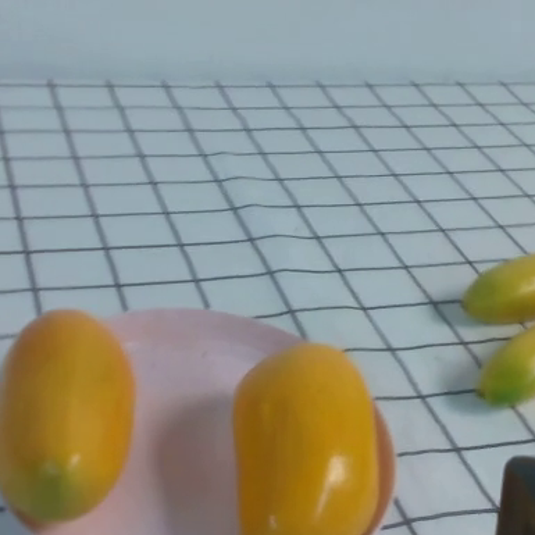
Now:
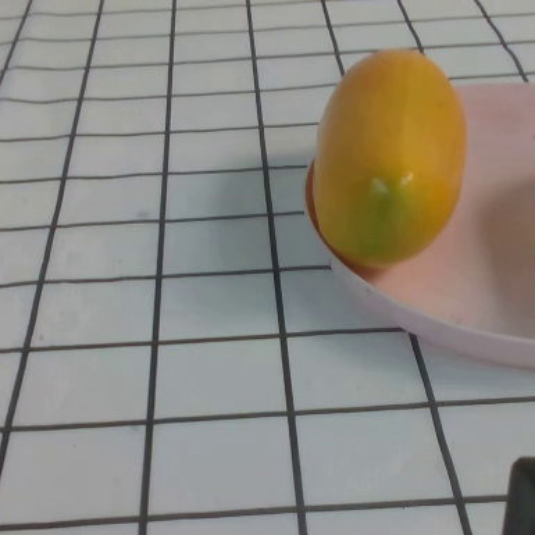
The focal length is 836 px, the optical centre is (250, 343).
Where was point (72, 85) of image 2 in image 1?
out of view
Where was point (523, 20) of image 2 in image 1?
[197, 218]
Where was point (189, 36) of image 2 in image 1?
out of view
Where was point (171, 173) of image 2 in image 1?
out of view
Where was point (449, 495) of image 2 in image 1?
out of view
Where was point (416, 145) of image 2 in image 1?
[84, 422]
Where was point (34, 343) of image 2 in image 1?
out of view
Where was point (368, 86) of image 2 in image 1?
[41, 360]
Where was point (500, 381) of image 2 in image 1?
out of view
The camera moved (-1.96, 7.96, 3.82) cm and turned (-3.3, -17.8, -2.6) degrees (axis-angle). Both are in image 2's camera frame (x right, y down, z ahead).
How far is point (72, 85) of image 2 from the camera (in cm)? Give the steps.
Same point in image 1: out of view, so can't triangulate
Estimated depth ~ 48.1 cm
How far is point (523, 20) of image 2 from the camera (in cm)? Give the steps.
Same point in image 1: (197, 218)
Lens distortion: small
Without the rotation = (197, 218) rotated by (3.3, 17.8, 2.6) degrees = (469, 167)
Disparity in y = 167 - 20 = 147 px
Pixels from centre = 167 - 343 = -176 px
Depth = (focal length * move down - pixels from centre * move ahead) / disparity = (836 * 7.96 - (-176) * 3.82) / 147 = (6654.56 - (-672.32)) / 147 = 7326.88 / 147 = 49.8 cm
